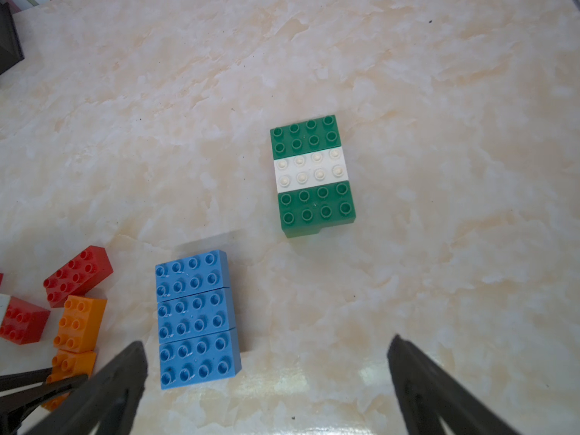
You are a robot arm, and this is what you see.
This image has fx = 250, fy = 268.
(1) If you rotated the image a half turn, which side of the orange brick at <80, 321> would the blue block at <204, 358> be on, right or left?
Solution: left
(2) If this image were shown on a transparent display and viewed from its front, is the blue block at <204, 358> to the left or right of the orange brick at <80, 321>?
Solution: right
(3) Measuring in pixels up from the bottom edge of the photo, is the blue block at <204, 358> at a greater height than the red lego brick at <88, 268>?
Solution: no
